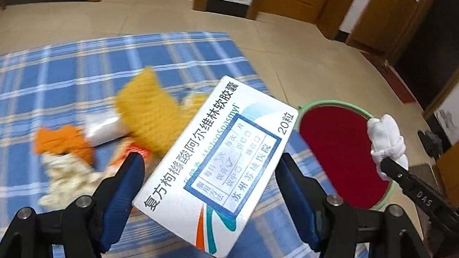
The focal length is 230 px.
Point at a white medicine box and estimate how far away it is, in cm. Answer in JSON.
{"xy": [214, 170], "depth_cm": 9.6}
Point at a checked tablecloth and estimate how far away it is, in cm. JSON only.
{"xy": [31, 74], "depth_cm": 27.0}
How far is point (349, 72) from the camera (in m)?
1.673
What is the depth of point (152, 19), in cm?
153.2
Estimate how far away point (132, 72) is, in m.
0.320
